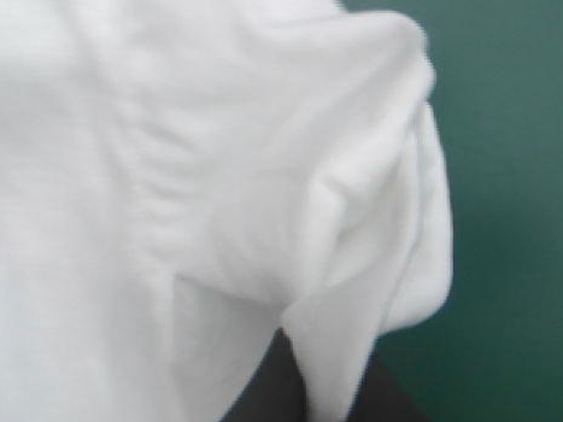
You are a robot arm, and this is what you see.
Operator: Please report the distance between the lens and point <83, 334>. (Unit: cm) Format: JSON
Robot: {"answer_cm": 19.0}
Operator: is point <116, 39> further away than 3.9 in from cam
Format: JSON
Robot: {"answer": true}
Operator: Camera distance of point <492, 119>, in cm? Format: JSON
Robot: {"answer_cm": 15.6}
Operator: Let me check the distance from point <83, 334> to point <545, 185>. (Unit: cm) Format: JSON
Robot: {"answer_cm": 14.4}
